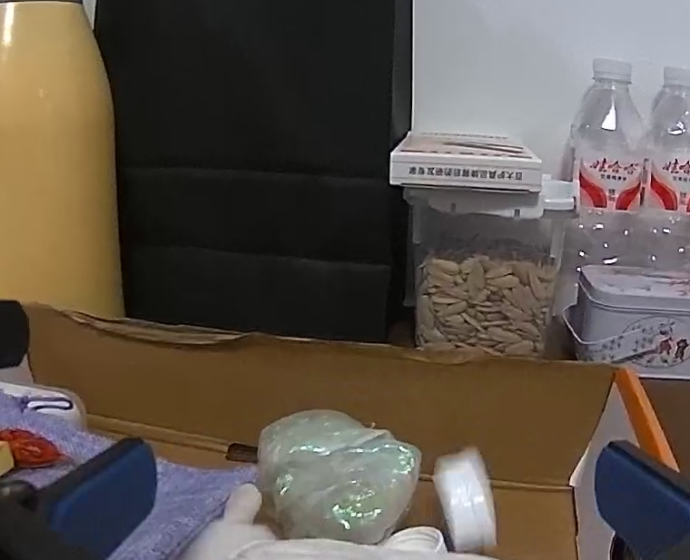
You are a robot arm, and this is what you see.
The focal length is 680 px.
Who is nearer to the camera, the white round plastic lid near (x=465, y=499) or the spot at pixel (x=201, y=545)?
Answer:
The spot at pixel (x=201, y=545).
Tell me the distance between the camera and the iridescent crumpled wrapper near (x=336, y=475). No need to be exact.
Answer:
9 in.
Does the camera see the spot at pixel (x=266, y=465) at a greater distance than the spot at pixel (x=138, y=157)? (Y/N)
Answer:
N.
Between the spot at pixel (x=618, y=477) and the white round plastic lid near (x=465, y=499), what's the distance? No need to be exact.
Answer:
6 in.
